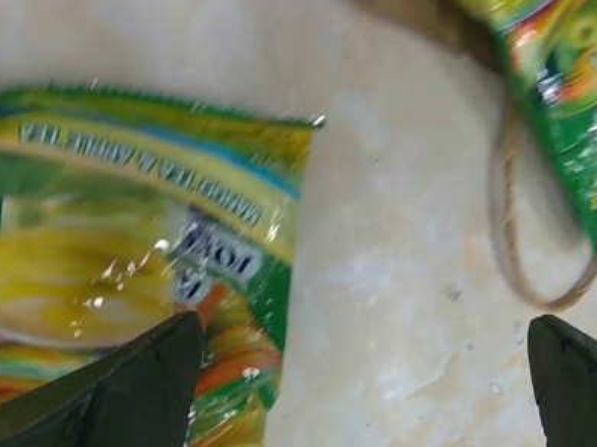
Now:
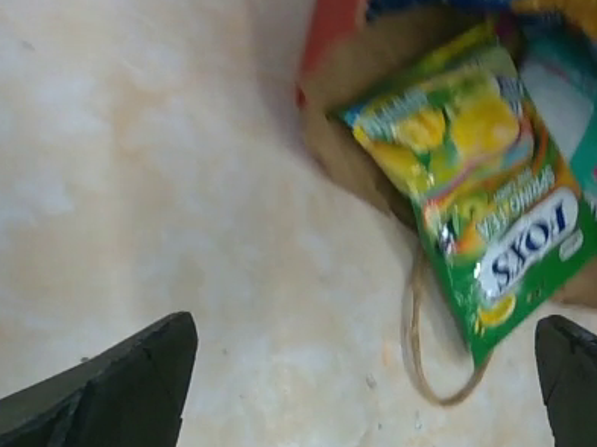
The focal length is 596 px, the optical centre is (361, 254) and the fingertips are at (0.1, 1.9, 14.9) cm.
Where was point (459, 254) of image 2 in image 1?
[568, 102]
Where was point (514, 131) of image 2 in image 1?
out of view
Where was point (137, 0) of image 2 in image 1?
out of view
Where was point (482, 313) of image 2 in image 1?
out of view
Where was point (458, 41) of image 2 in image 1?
out of view
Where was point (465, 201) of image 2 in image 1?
[576, 19]
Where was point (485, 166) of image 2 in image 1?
out of view
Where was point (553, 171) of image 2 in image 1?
out of view
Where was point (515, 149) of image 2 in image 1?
out of view
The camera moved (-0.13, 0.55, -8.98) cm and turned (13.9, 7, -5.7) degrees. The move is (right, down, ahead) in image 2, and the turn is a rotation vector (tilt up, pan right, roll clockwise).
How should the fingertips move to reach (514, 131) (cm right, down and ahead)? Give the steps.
Same point in image 1: out of view, so can't triangulate
Depth: about 33.9 cm
Right of the camera = (x - centre x) * depth / focal length = (514 - 361) * 33.9 / 596 = 8.7 cm
Down from the camera = (y - centre y) * depth / focal length = (131 - 254) * 33.9 / 596 = -7.0 cm
Offset = (right, down, depth) - fingertips = (8.7, -7.0, 33.9) - (0.1, 1.9, 14.9) = (8.6, -8.9, 19.0) cm
Between the fingers? no
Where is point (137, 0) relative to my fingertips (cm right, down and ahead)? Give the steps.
Same point in image 1: out of view, so can't triangulate
Depth: about 27.7 cm
Right of the camera: about -10.6 cm
Down from the camera: about -11.9 cm
Offset = (right, down, depth) - fingertips = (-10.6, -11.9, 27.7) - (0.1, 1.9, 14.9) = (-10.7, -13.8, 12.8) cm
Between the fingers? no
